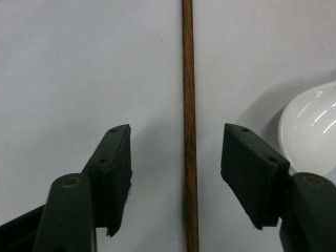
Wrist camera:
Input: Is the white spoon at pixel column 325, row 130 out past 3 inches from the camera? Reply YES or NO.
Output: YES
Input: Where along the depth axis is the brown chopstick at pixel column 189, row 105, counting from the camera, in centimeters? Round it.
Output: Approx. 13 centimeters
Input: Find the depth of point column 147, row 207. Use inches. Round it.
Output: Approx. 5 inches
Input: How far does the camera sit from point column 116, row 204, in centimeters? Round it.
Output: Approx. 7 centimeters
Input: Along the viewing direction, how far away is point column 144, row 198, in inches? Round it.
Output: Approx. 5 inches
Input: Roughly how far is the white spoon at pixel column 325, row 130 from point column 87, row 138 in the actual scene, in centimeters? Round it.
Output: Approx. 13 centimeters
